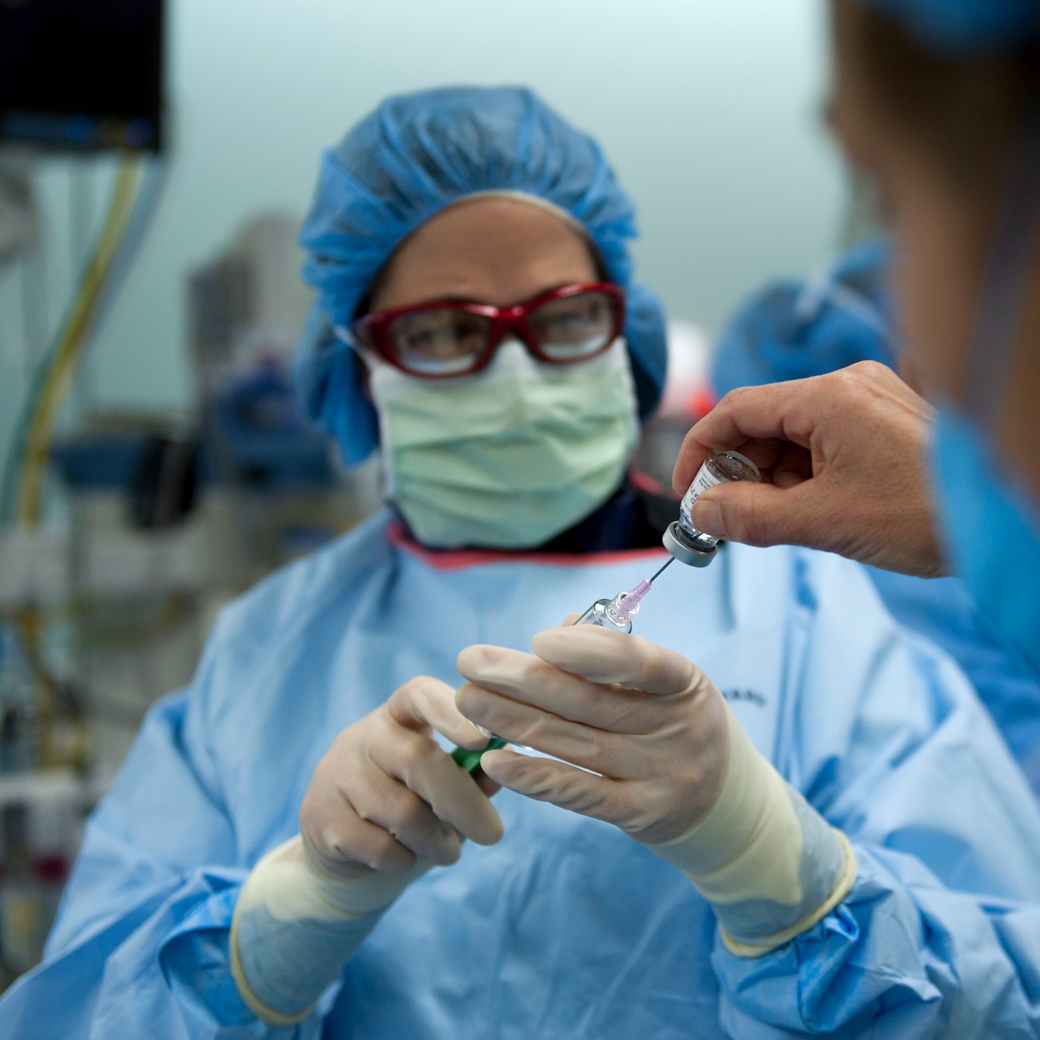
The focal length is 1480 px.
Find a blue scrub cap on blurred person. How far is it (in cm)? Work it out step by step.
Location: (425, 184)
Opposite edges: (300, 338), (600, 152)
Span in the image = √((600 − 300)² + (338 − 152)²) = 353 px
Actual span ≈ 21.3 cm
Depth = focal length × actual span ÷ span in the image = 1480 × 21.3 ÷ 353 = 89.3 cm
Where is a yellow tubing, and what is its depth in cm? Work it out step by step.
Location: (74, 341)
Opposite edges: (19, 525), (132, 155)
Span in the image = √((132 − 19)² + (525 − 155)²) = 387 px
Actual span ≈ 33.9 cm
Depth = focal length × actual span ÷ span in the image = 1480 × 33.9 ÷ 387 = 129.6 cm
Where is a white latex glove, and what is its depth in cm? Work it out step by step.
Location: (659, 773)
Opposite edges: (479, 645), (834, 904)
Span in the image = √((834 − 479)² + (904 − 645)²) = 439 px
Actual span ≈ 21.3 cm
Depth = focal length × actual span ÷ span in the image = 1480 × 21.3 ÷ 439 = 71.8 cm
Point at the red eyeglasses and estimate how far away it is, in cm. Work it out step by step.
Location: (486, 330)
Opposite edges: (364, 341), (620, 318)
Span in the image = √((620 − 364)² + (341 − 318)²) = 257 px
Actual span ≈ 15.3 cm
Depth = focal length × actual span ÷ span in the image = 1480 × 15.3 ÷ 257 = 88.1 cm
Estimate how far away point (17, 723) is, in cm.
123.7
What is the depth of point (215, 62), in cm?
174.1
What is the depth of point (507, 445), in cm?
88.4
